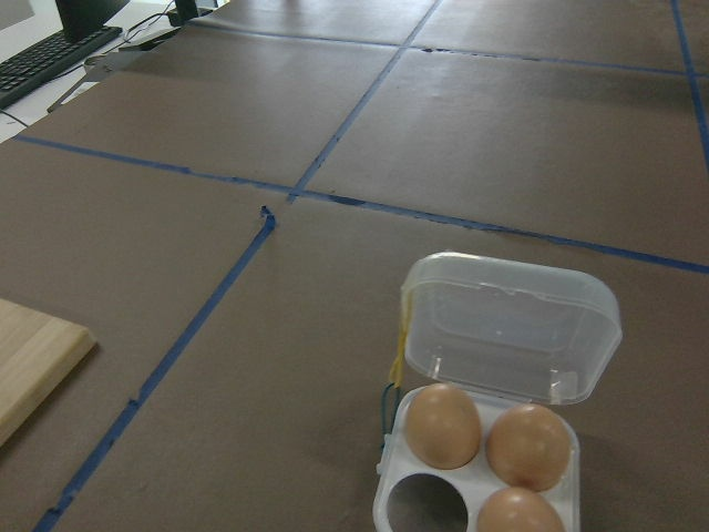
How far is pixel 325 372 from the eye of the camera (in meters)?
0.372

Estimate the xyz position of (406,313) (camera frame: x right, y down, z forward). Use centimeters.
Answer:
(2.7, 2.3, 26.8)

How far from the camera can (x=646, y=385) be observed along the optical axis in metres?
0.350

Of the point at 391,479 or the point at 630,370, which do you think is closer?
the point at 391,479

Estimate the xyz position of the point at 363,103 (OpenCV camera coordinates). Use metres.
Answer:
(0.012, -0.217, 0.675)

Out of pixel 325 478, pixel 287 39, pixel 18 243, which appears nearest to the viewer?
pixel 325 478

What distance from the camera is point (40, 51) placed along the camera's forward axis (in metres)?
1.103

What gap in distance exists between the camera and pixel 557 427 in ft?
0.880

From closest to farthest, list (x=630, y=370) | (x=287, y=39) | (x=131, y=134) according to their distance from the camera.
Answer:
(x=630, y=370), (x=131, y=134), (x=287, y=39)

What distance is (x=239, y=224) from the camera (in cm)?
50.4

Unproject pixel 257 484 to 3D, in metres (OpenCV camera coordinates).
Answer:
(-0.060, 0.132, 0.316)

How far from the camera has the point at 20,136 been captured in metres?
0.663

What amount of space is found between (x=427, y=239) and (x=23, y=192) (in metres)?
0.445

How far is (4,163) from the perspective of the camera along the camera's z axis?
2.018ft

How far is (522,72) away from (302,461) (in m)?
0.615

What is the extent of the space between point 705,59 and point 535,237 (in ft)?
1.609

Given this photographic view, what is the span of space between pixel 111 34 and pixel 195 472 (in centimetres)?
118.4

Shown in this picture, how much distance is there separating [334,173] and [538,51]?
1.387ft

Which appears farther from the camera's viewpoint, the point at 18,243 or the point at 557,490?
the point at 18,243

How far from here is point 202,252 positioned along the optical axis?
47.7 centimetres

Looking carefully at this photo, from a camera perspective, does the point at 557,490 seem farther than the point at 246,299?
No

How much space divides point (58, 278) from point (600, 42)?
0.793m

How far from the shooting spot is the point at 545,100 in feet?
2.140
